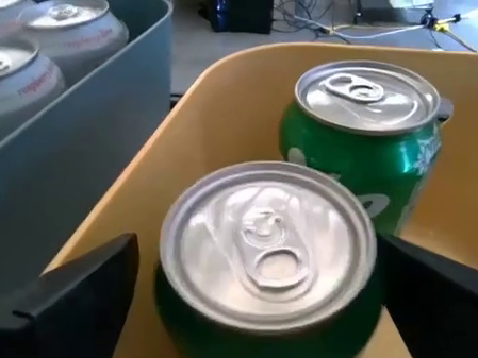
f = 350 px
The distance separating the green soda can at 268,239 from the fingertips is 1.6 cm.
